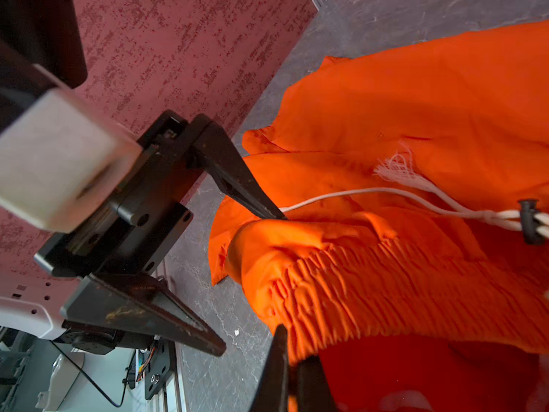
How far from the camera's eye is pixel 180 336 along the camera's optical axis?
0.442 ft

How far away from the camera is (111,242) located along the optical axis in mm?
150

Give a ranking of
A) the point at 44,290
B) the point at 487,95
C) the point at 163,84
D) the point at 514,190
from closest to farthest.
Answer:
the point at 514,190
the point at 487,95
the point at 44,290
the point at 163,84

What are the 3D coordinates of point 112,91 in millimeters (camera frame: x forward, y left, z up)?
(557, 354, 237)

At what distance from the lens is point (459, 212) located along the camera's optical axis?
0.585 ft

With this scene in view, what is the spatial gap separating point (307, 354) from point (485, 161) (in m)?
0.201

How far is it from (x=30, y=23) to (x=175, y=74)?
52.5 cm

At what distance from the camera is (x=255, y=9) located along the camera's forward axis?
602mm

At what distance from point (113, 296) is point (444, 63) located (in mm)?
298

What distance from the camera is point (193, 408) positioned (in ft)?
1.107

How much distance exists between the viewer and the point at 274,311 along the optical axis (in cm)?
9.7

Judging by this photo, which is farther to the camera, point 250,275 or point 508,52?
point 508,52

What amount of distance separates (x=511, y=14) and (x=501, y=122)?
6.36 inches

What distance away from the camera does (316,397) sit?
0.062m

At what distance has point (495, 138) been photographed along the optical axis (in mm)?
183

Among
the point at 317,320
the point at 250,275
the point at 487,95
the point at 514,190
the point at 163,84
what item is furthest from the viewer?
the point at 163,84

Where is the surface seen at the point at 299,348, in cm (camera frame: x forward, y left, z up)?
(7.7, -0.8, -4.0)

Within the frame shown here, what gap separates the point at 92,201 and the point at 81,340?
0.378m

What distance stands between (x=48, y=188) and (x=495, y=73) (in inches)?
10.82

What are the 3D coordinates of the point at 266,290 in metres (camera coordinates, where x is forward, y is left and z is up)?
(0.111, 0.003, -0.035)

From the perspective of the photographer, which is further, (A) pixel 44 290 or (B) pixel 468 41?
(A) pixel 44 290

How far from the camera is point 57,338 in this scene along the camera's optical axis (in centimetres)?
34.7

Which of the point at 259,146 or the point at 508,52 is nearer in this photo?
the point at 508,52
